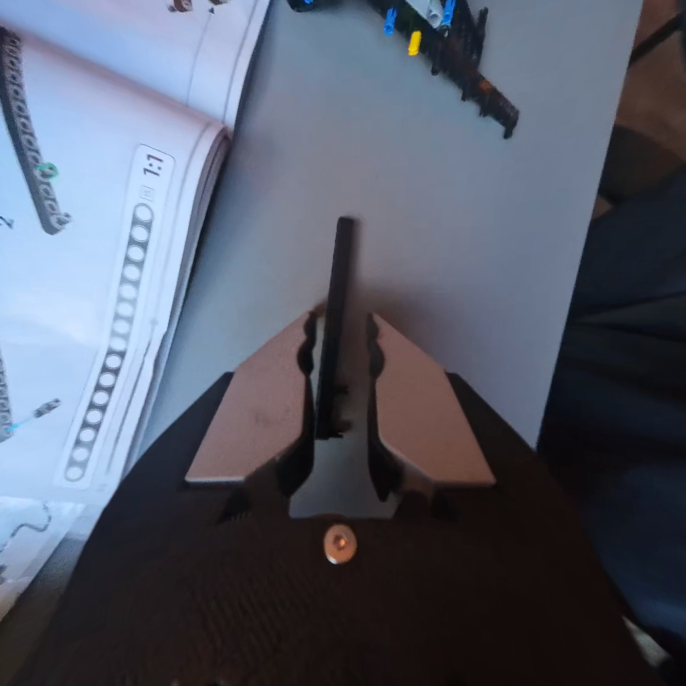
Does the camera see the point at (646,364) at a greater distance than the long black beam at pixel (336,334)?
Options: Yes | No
Yes
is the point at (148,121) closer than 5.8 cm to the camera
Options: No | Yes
No
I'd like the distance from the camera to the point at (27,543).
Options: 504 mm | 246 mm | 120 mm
120 mm
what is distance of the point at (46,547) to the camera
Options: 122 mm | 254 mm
122 mm
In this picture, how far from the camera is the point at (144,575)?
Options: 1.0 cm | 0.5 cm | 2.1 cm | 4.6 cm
4.6 cm
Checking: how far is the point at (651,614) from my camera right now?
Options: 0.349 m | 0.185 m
0.185 m
